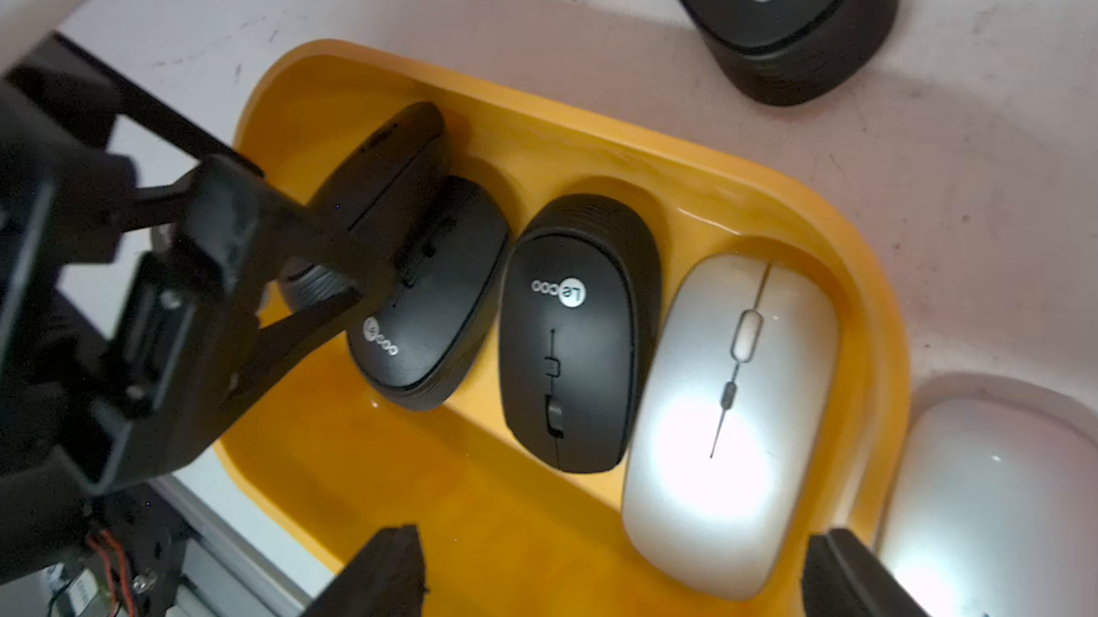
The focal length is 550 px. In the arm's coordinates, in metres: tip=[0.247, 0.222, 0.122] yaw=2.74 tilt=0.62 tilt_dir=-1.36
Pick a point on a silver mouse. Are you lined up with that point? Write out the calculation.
Silver mouse: pixel (723, 439)
Going straight down, the gripper lands at: (734, 429)
Error right in the image: about -0.004 m
Error up in the image: about -0.003 m
Image right, in the arm's axes = (cos(yaw), sin(yaw)) = (cos(2.74), sin(2.74)) = (-0.920, 0.391)
Image up, in the arm's axes = (-sin(yaw), cos(yaw)) = (-0.391, -0.920)
Move = error right * image right + error up * image up = -0.004 * (-0.920, 0.391) + (-0.003) * (-0.391, -0.920) = (0.005, 0.001) m
Goal = tip + move = (0.247, 0.222) + (0.005, 0.001) = (0.252, 0.223) m
Distance to move = sqrt(0.005^2 + 0.001^2) = 0.005 m
Lined up (within 0.02 m)? 0.005 < 0.02, so yes
